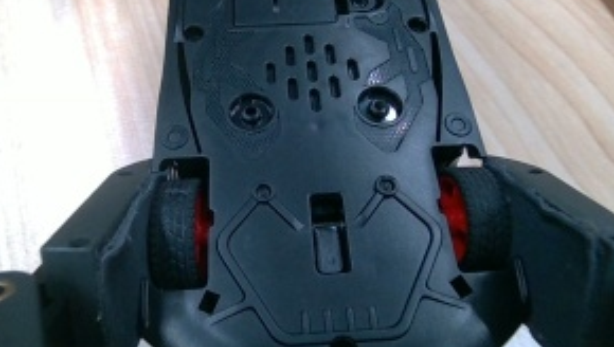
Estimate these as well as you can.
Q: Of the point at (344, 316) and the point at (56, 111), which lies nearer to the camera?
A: point at (344, 316)
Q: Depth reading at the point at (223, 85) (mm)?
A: 92
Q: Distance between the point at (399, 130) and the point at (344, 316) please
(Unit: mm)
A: 37
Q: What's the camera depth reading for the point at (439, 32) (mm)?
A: 100
